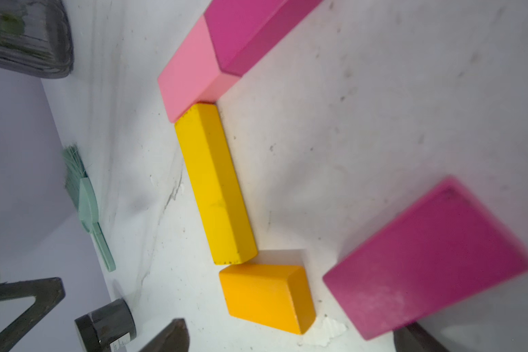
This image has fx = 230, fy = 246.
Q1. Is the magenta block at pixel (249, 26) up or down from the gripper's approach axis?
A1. up

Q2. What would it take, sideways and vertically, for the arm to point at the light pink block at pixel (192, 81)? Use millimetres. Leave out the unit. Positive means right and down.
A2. -54, -86

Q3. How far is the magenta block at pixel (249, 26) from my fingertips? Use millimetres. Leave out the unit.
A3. 119

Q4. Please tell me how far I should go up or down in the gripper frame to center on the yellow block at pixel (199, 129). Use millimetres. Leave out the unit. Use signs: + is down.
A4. -63

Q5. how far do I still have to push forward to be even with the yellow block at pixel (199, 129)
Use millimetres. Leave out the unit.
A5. 71

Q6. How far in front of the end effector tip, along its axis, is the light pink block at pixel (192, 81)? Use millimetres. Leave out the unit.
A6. 76

